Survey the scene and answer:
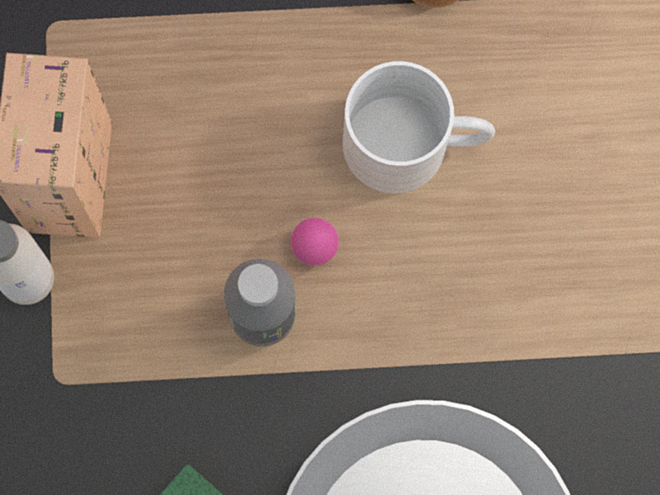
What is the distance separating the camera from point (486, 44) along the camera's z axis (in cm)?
139.5

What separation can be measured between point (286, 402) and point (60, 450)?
187 mm

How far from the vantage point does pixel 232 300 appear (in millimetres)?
1245

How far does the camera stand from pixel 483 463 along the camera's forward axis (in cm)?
131.1

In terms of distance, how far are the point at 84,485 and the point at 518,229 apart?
41.5 centimetres

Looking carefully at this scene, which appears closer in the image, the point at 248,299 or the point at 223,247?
the point at 248,299

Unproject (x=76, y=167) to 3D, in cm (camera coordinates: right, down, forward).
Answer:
(-18.8, -6.0, 120.3)

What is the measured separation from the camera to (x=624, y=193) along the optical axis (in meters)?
1.367

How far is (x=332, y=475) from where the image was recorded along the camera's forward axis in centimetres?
129.8

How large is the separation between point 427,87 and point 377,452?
0.301m

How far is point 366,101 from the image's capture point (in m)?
1.368

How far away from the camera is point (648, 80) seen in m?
1.390

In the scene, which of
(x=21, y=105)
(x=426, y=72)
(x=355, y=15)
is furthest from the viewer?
(x=355, y=15)

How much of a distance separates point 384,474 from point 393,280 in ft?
0.528

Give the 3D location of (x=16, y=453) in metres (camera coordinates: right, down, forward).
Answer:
(-0.254, 0.167, 1.311)

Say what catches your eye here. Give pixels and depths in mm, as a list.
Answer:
- bottle (260,302): 1217 mm
- mug (403,127): 1373 mm

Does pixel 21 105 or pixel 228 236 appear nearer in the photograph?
pixel 21 105

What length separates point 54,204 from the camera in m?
1.249
